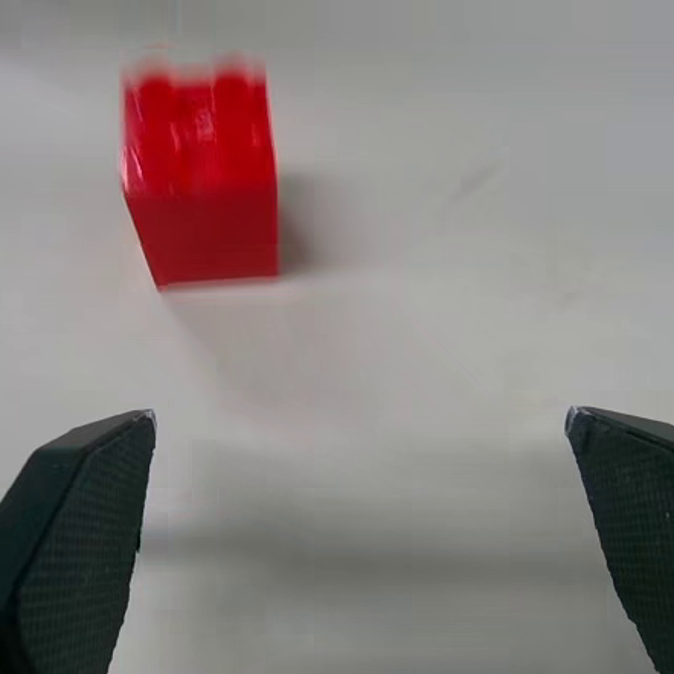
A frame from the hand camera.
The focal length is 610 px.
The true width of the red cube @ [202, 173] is 2.9 cm.
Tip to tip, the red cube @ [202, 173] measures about 4.3 cm.
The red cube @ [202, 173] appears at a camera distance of 11.5 cm.
